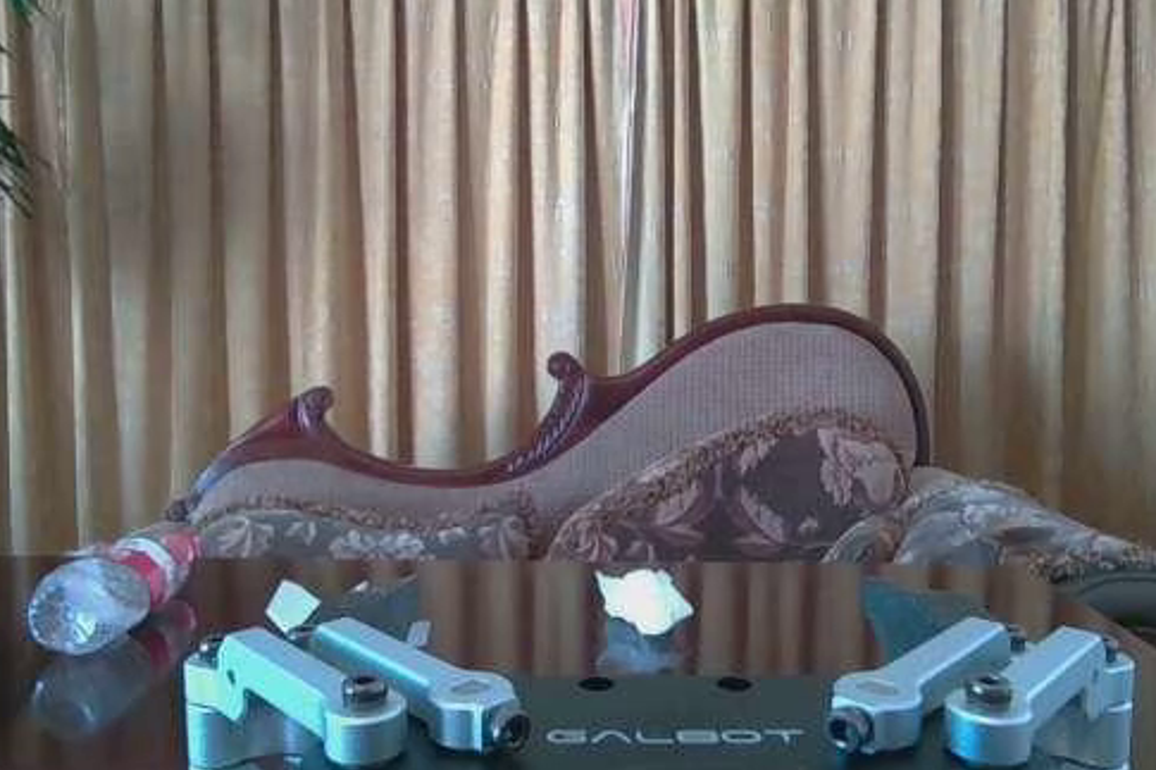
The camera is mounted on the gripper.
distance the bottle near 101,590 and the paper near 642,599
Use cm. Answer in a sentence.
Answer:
Between the bottle near 101,590 and the paper near 642,599, the distance is 39.8 centimetres.
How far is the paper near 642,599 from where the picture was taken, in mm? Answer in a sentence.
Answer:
Relative to the camera, the paper near 642,599 sits at a depth of 719 millimetres.
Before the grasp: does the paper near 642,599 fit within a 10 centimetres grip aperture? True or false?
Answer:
true
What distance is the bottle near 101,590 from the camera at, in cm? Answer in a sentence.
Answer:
The bottle near 101,590 has a depth from the camera of 67.1 centimetres.
